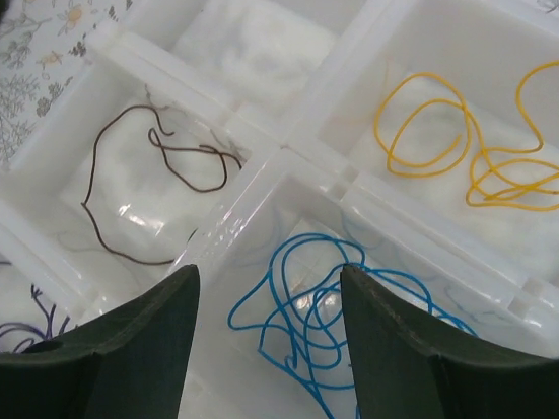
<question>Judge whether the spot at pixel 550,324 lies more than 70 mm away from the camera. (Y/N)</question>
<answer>Y</answer>
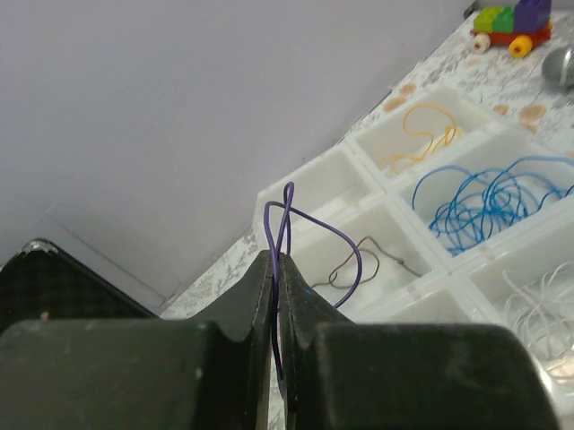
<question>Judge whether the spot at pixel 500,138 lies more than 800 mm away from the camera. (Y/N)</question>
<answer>N</answer>
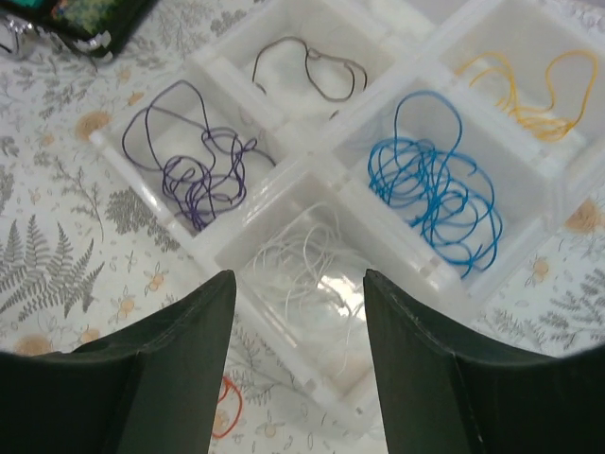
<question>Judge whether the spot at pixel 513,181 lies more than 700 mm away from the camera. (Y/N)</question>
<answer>N</answer>
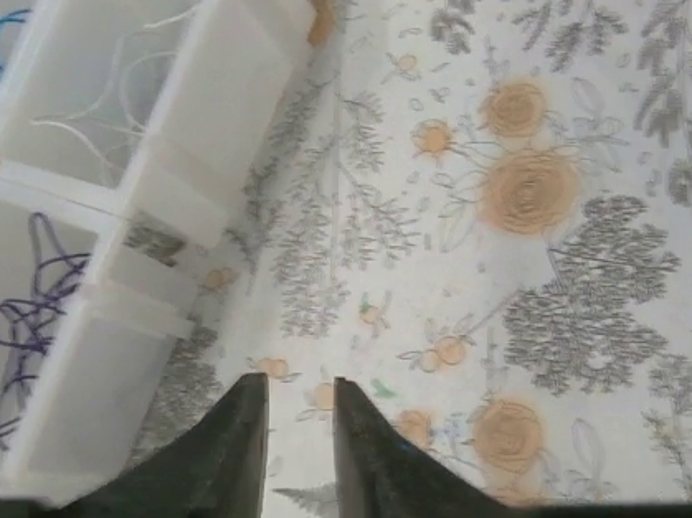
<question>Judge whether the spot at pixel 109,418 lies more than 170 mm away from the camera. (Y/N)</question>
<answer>Y</answer>
